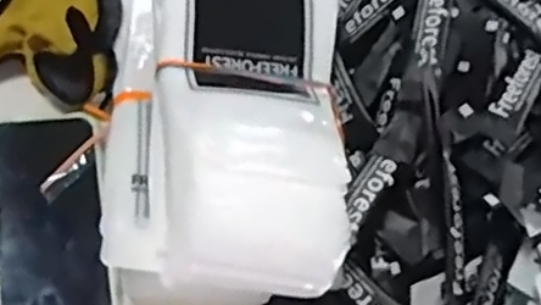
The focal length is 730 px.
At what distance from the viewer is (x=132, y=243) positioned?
419mm

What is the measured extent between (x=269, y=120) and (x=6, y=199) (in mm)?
181

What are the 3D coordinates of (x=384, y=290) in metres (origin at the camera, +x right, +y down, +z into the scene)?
(0.071, 0.087, 0.469)

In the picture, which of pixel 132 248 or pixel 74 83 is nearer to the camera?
pixel 132 248

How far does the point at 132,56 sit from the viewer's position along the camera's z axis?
50.5 centimetres

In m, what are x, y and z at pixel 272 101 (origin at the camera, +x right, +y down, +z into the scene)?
(0.001, -0.031, 0.448)

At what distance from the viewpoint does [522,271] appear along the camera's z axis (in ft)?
1.486

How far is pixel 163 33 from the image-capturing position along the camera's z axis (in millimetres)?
457

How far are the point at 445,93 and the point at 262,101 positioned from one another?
12.9 centimetres

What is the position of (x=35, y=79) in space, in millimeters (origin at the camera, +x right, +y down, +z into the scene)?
(-169, -53, 513)

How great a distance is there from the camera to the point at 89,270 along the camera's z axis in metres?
0.460

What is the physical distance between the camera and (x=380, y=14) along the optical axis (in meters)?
0.522

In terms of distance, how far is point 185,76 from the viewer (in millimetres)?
446

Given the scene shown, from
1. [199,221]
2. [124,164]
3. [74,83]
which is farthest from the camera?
[74,83]

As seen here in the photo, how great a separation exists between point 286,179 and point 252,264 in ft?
0.165

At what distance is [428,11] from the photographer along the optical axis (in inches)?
19.61

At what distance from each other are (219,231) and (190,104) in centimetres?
8.3

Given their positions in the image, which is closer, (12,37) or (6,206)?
(6,206)

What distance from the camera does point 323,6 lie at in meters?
0.501

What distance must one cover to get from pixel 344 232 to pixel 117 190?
13.8cm

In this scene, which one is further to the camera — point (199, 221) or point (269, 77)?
point (269, 77)

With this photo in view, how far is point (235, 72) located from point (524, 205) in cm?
18.8

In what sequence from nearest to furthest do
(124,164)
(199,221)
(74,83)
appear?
(199,221)
(124,164)
(74,83)
